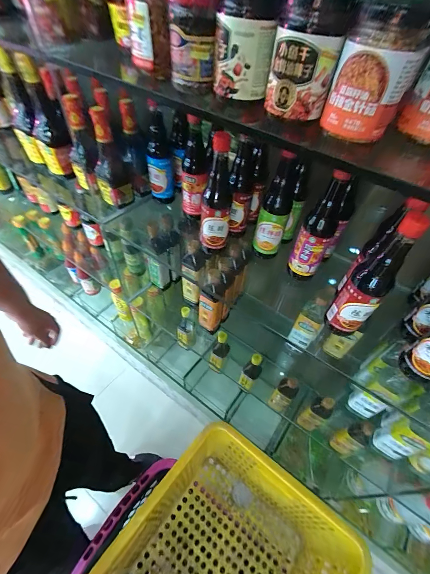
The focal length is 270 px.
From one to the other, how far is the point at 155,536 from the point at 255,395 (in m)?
0.616

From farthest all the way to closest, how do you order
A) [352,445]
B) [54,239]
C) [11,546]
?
[54,239] > [352,445] > [11,546]

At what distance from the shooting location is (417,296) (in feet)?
1.788

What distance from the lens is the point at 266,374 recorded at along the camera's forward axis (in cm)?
113.9

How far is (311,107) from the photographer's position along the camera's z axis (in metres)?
0.291

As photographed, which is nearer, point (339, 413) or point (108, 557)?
point (108, 557)

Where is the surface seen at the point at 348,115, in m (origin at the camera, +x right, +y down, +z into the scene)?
(0.130, -0.166, 0.267)

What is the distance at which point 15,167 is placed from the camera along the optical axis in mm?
1053

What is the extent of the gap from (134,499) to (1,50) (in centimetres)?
114.8

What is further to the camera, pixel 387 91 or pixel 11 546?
pixel 11 546

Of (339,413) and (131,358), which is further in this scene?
(131,358)

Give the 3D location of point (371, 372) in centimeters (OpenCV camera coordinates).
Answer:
(40.4, 22.1, 67.6)

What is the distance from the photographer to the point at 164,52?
0.347 m

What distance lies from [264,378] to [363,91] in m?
1.093

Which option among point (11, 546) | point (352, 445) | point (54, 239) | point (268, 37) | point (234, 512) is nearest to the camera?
point (268, 37)

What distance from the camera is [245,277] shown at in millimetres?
851

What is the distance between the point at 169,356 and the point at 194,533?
0.698m

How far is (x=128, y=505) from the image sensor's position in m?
0.708

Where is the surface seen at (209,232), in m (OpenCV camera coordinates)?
(-0.012, -0.113, 0.569)

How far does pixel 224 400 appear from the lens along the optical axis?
1173 mm

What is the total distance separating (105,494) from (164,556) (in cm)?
53.4

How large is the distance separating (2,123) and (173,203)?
698 millimetres

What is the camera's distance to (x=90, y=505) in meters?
1.034
